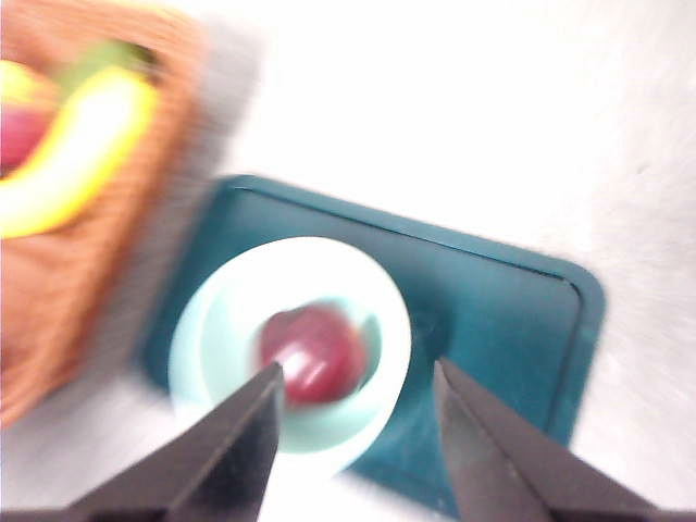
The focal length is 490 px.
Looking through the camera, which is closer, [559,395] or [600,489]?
[600,489]

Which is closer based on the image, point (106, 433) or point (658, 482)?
point (658, 482)

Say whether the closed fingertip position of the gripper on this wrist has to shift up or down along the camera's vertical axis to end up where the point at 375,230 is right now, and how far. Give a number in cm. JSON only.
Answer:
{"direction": "up", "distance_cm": 4.9}

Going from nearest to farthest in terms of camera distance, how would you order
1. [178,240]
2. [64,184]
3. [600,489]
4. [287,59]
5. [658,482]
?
[600,489] < [658,482] < [64,184] < [178,240] < [287,59]

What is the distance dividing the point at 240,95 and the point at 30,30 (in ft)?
0.507

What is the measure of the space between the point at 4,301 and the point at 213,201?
16.6 centimetres

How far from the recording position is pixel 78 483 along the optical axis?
31.3 cm

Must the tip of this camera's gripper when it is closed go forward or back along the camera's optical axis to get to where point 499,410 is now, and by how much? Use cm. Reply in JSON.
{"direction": "back", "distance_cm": 2.9}

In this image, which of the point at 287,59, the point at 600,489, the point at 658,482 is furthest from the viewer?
the point at 287,59

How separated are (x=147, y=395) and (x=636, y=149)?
349 mm

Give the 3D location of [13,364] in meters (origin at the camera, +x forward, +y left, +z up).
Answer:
(0.333, 0.232, -0.071)

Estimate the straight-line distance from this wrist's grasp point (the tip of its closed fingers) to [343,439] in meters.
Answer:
0.133

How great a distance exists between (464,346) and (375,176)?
0.128m

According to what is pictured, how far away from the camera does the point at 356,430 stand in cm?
24.2

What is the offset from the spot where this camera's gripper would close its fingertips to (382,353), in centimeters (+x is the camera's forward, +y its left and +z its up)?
(14.1, -1.3, -2.1)

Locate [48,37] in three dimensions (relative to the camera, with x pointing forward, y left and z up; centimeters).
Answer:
(35.2, 22.2, 16.0)

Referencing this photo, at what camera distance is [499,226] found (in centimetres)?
30.9

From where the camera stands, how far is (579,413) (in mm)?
270

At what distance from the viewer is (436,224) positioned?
317 mm

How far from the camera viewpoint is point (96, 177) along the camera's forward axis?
315 millimetres

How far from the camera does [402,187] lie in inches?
12.98

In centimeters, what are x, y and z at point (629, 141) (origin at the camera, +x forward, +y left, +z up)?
(31.0, -17.1, 7.4)

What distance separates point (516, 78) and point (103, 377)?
34.5cm

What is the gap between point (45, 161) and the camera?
0.315m

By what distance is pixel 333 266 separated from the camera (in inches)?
10.63

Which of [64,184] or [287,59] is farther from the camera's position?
[287,59]

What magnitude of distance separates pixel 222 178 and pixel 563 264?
234 millimetres
